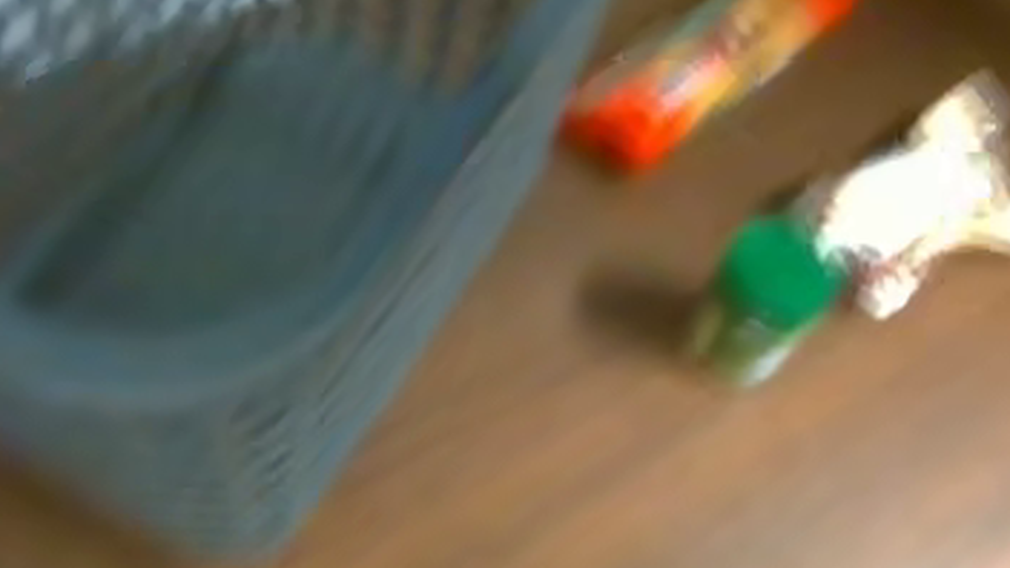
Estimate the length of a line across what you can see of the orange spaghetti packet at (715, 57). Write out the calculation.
Actual size ≈ 7.3 cm
Edge pixels: (687, 19), (744, 95)
Size in pixels = √((744 − 687)² + (95 − 19)²) = 95 px
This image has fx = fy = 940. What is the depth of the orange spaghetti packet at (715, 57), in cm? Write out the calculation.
Distance = focal length × actual size ÷ size in pixels = 940 × 7.3 ÷ 95 = 72.2 cm
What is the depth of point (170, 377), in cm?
22.9
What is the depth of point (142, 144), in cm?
58.7
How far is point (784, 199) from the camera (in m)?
0.679
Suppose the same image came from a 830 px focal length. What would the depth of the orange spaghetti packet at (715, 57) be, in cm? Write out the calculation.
Distance = focal length × actual size ÷ size in pixels = 830 × 7.3 ÷ 95 = 63.8 cm
